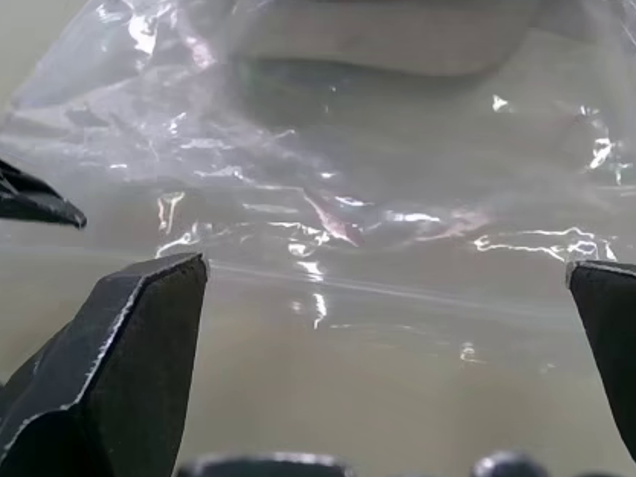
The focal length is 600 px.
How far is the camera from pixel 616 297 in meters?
0.085

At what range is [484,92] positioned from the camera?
8.60 inches

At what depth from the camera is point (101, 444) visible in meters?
0.060

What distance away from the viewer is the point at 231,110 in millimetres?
242

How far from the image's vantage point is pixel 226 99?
0.244 m

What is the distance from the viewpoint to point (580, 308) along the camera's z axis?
0.098 metres
